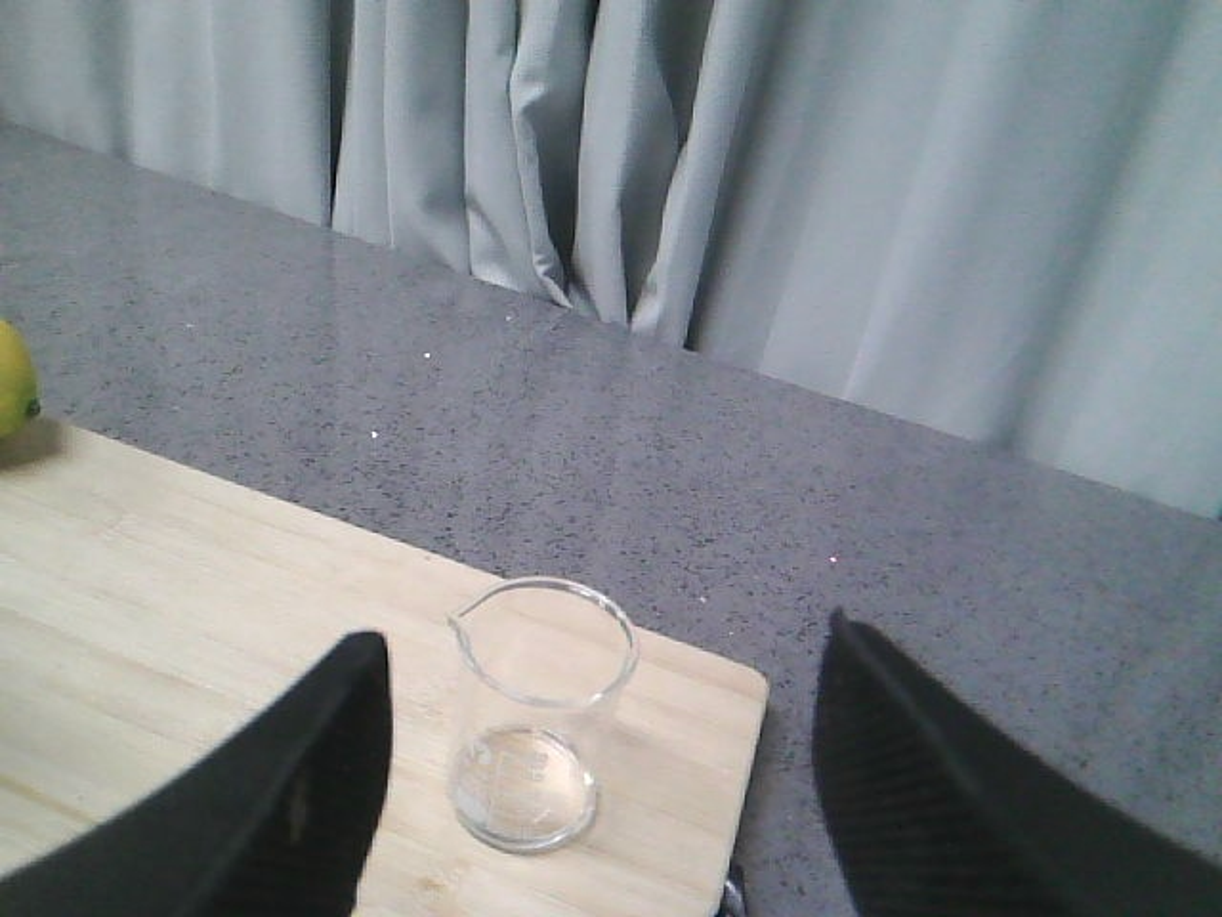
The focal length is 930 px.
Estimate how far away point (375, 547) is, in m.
0.36
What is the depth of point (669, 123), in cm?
59.0
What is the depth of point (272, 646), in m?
0.31
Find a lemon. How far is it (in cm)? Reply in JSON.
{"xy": [20, 381], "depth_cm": 35.1}
